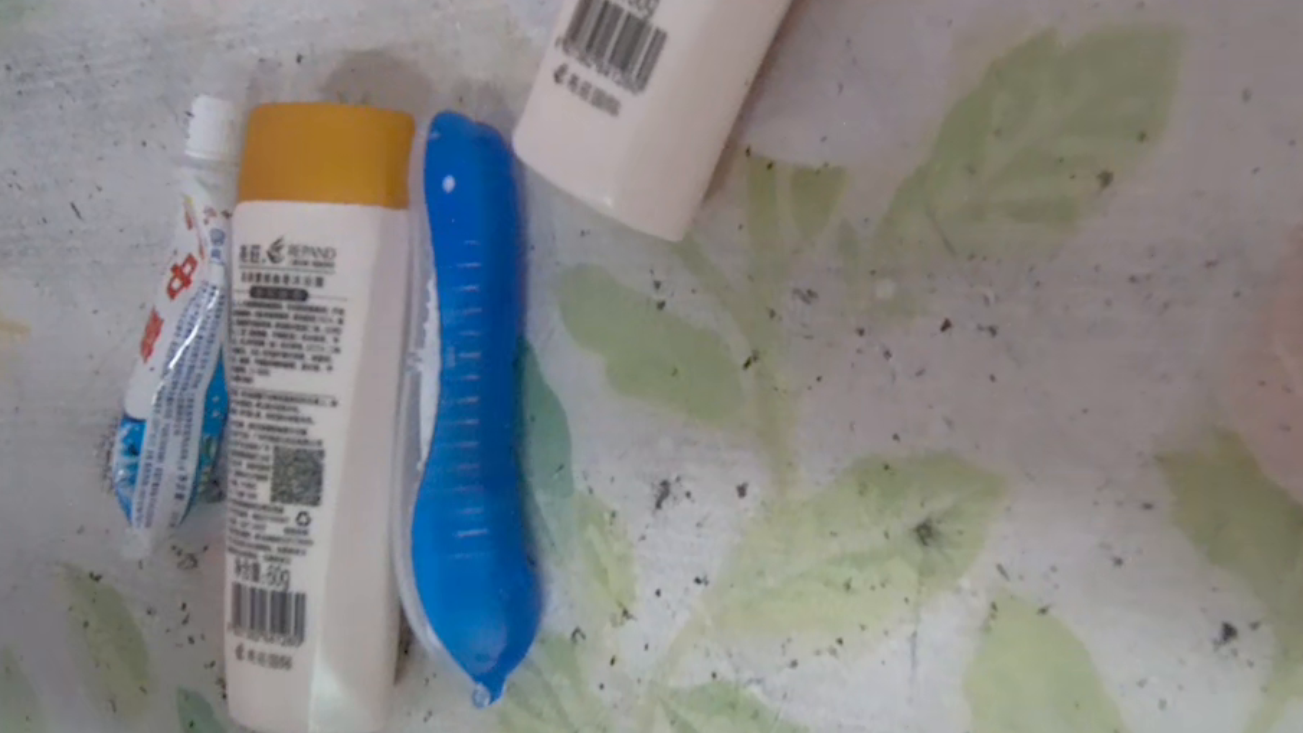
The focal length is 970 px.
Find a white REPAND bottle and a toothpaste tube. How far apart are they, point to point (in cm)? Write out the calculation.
White REPAND bottle: at (320, 226), depth ≈ 19.1 cm
Toothpaste tube: at (176, 393), depth ≈ 22.0 cm
Offset in the image plane ≈ 5.6 cm
Depth offset = 22.0 − 19.1 = 2.9 cm
Straight-line distance = √(offset in the image plane² + depth offset²) = √(5.6² + 2.9²) = 6.3 cm
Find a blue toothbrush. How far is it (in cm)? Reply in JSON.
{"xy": [474, 568], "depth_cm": 19.0}
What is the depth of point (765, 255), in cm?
17.8
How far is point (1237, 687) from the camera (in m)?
0.152
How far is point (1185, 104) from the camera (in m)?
0.150
